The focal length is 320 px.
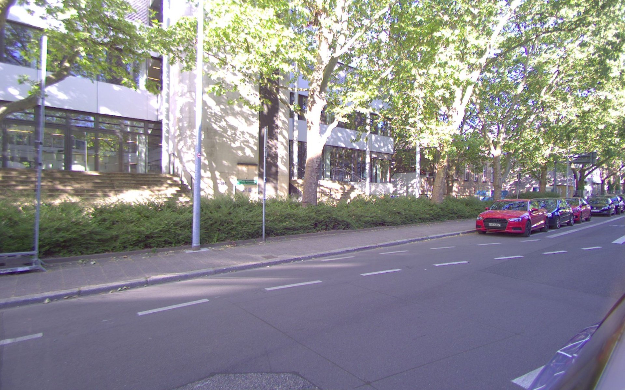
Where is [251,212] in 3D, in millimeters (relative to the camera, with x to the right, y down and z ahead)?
(-1745, 635, 9949)

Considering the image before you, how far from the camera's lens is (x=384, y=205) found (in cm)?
1458

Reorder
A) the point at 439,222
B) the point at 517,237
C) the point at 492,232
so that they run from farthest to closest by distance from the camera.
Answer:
the point at 439,222 > the point at 492,232 > the point at 517,237

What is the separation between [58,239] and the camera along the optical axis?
6.46 metres

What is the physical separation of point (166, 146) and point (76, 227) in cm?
1005

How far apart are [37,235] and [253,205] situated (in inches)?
229

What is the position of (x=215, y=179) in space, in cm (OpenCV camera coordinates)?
(-488, -60, 1690)

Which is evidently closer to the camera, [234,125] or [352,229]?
[352,229]

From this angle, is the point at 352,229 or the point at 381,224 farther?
the point at 381,224

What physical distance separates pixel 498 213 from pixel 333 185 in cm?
1161

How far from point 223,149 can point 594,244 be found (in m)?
15.6

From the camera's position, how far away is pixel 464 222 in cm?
1596

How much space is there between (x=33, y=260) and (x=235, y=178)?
11.8 meters

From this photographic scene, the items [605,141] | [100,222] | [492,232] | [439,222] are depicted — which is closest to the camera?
[100,222]

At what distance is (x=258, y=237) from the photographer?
30.8ft

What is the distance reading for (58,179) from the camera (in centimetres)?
1286

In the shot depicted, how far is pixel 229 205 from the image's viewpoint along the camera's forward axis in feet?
29.8

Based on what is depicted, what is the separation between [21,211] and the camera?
7.34m

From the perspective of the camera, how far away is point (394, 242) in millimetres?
10143

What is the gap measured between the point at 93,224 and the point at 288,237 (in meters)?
5.07

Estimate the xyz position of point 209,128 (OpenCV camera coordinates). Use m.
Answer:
(-5.11, -3.14, 16.67)

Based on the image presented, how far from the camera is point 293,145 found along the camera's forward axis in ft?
70.3

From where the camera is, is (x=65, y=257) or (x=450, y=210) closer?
(x=65, y=257)
